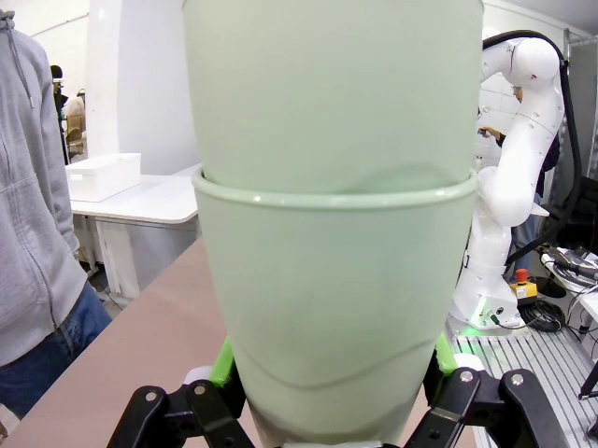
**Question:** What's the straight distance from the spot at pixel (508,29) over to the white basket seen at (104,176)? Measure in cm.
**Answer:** 423.4 centimetres.

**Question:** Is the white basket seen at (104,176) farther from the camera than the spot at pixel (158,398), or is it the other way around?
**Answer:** The white basket seen at (104,176).

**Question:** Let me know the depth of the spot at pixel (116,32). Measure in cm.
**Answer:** 157.8 centimetres.

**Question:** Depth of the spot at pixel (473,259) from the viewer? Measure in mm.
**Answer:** 781 millimetres.

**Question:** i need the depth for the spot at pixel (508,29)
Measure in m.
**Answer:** 2.923 metres.

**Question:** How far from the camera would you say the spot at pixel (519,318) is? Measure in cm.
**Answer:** 77.9 centimetres.

